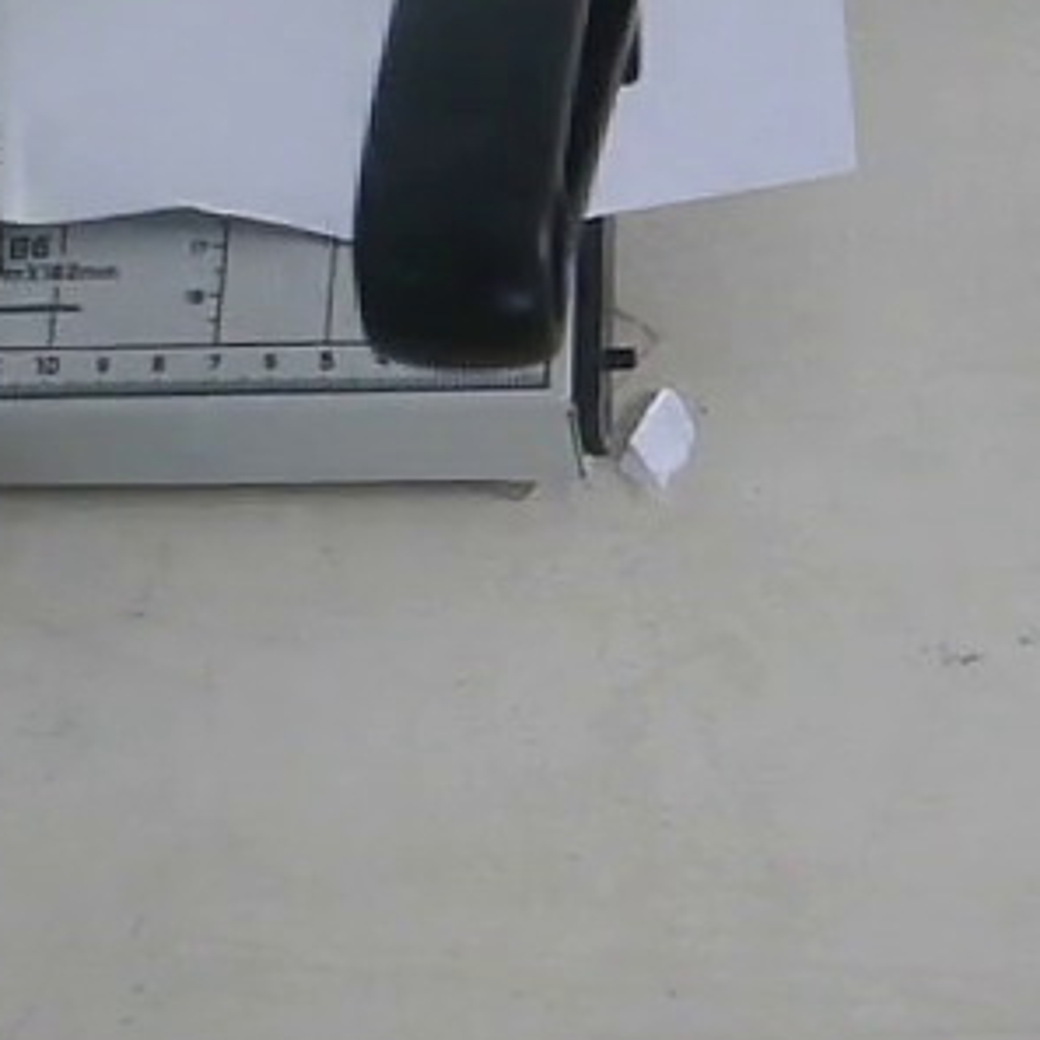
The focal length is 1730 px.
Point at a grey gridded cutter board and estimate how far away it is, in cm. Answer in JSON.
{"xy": [173, 351], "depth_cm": 31.3}
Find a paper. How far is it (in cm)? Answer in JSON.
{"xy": [134, 89], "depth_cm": 32.9}
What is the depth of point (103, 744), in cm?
33.1
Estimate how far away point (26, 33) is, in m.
0.33
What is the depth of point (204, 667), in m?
0.33
